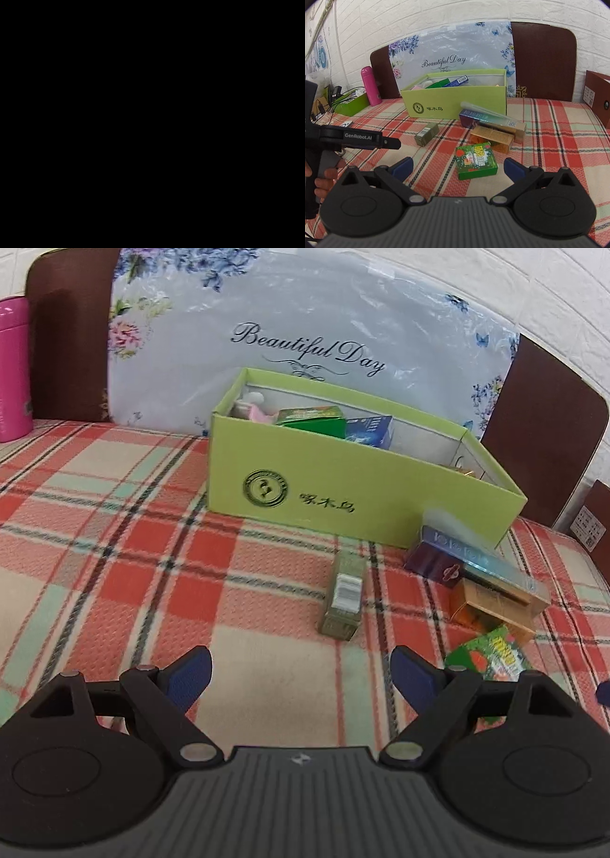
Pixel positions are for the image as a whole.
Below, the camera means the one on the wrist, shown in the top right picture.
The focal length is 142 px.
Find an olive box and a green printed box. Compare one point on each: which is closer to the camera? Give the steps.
Olive box: pixel (427, 134), depth ~ 29.5 cm
Green printed box: pixel (476, 160), depth ~ 21.8 cm
Depths: 21.8 < 29.5
Answer: green printed box
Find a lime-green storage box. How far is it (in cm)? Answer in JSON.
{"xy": [457, 104], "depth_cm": 33.1}
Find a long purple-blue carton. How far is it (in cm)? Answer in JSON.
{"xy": [488, 119], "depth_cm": 27.8}
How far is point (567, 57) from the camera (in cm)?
29.8
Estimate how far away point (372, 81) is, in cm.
55.7
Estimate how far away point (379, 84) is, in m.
0.62
